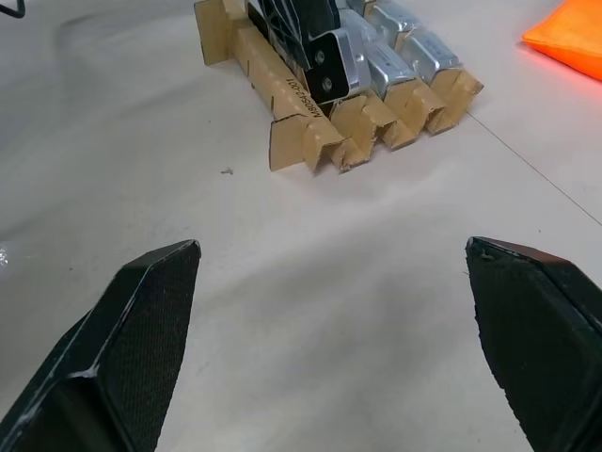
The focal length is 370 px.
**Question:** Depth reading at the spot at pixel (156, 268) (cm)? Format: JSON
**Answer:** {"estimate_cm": 7.5}

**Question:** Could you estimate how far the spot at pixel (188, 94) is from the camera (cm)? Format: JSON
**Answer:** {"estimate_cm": 30.7}

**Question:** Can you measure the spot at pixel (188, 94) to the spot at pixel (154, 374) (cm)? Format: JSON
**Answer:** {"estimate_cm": 28.0}

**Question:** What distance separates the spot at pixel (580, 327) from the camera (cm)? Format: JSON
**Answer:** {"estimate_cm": 6.0}

